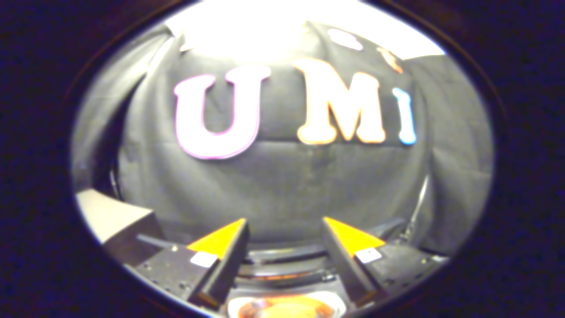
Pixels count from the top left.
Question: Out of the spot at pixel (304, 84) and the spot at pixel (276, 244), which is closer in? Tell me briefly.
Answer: The spot at pixel (304, 84) is nearer the lens.

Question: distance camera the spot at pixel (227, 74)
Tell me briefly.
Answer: It's roughly 31.7 cm from the lens.

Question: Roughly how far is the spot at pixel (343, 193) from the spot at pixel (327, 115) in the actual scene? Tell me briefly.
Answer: They're about 27.2 cm apart.

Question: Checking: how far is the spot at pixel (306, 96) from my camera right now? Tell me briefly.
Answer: Close to 35.7 cm.

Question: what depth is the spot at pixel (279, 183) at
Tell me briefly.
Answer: Depth: 39.1 cm.

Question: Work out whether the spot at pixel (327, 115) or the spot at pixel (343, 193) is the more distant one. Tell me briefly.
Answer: The farther one is the spot at pixel (343, 193).

